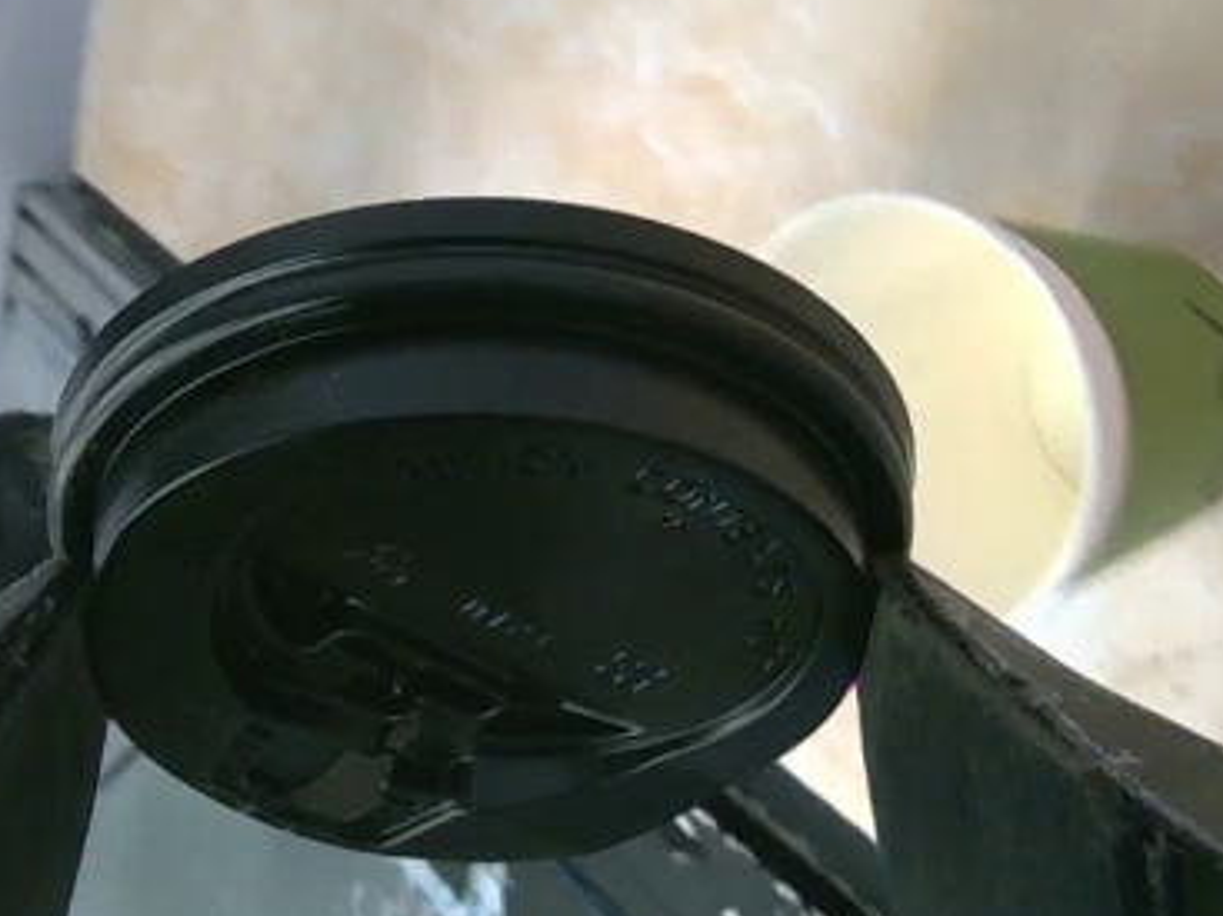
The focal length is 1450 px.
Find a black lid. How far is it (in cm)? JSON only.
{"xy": [484, 441], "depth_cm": 11.8}
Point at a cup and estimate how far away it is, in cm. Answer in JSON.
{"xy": [1064, 341], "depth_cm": 24.2}
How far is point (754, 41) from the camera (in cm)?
42.5
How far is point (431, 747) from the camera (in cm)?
14.9
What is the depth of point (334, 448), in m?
0.118
